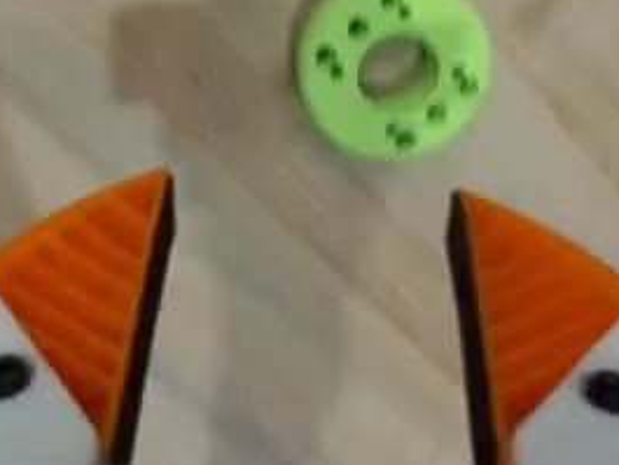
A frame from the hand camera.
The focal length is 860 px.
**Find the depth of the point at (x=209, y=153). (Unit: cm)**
40.9 cm.

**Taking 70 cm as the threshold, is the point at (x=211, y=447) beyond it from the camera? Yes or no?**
No.

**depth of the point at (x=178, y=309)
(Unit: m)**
0.445 m.

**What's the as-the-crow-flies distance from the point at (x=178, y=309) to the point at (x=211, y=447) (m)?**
0.092 m.

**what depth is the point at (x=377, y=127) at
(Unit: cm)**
39.4 cm.

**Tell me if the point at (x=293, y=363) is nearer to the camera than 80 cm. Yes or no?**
Yes.

